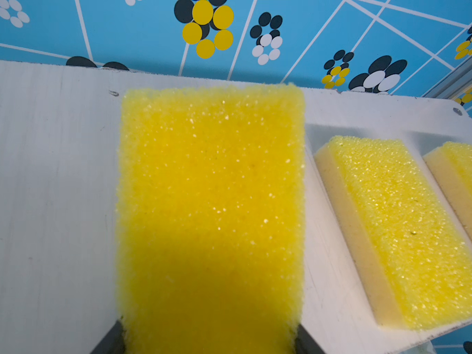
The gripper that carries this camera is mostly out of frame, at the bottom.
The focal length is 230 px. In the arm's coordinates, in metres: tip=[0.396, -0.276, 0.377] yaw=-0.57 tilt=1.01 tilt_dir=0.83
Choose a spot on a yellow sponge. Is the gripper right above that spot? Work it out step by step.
Yellow sponge: pixel (425, 284)
Going straight down, the gripper lands at: (194, 327)
Gap right in the picture: about 0.125 m
Gap up in the picture: about 0.018 m
Picture right, in the arm's axes = (cos(yaw), sin(yaw)) = (cos(-0.57), sin(-0.57)) = (0.842, -0.540)
Picture up, in the arm's axes = (-sin(yaw), cos(yaw)) = (0.540, 0.842)
Move = gap right * picture right + gap up * picture up = 0.125 * (0.842, -0.540) + 0.018 * (0.540, 0.842) = (0.115, -0.052) m
Goal = tip + move = (0.396, -0.276) + (0.115, -0.052) = (0.511, -0.328) m
Distance to move = sqrt(0.115^2 + (-0.052)^2) = 0.126 m
Lined up (within 0.02 m)? 0.126 >= 0.02, so no
